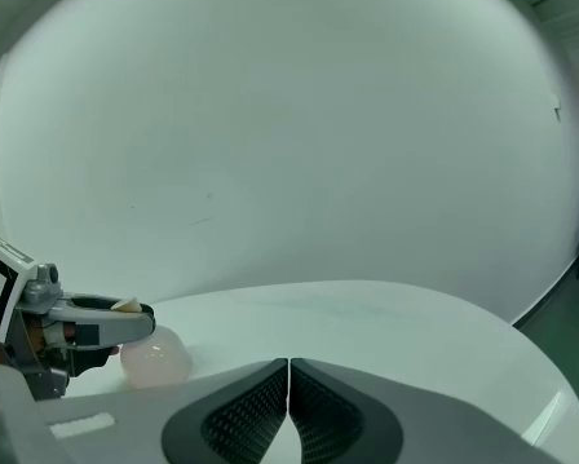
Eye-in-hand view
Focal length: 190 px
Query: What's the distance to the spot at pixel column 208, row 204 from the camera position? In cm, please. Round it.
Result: 42 cm
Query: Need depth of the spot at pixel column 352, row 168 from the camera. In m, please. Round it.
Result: 0.45 m
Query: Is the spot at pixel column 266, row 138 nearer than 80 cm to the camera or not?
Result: Yes
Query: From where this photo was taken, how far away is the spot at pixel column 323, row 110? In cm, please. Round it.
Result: 43 cm
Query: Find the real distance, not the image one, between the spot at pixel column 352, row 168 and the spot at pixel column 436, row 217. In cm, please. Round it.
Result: 29 cm
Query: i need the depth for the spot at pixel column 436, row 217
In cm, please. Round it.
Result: 48 cm
